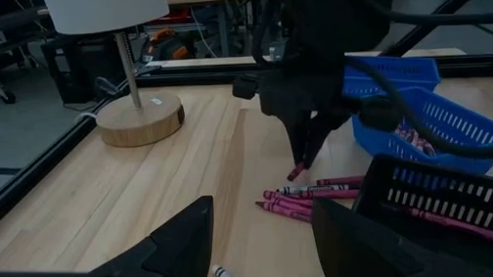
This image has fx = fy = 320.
range to the pink crayon seen at <268, 207> from gripper tips (meters): 0.24
